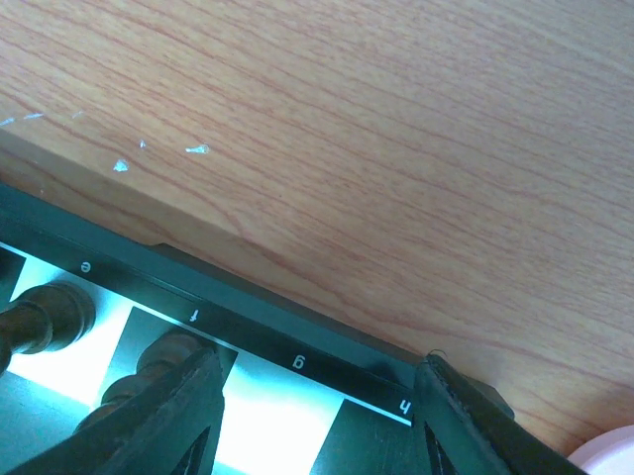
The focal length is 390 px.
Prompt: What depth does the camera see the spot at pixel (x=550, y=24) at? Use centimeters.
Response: 11.4 centimeters

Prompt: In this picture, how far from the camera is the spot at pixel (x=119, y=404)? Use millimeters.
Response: 75 millimeters

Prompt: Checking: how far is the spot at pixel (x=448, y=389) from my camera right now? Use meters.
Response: 0.071 meters

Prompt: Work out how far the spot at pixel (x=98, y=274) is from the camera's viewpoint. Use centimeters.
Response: 10.4 centimeters

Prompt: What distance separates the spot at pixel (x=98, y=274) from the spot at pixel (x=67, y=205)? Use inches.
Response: 1.2 inches

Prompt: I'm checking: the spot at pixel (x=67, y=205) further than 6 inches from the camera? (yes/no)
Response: no

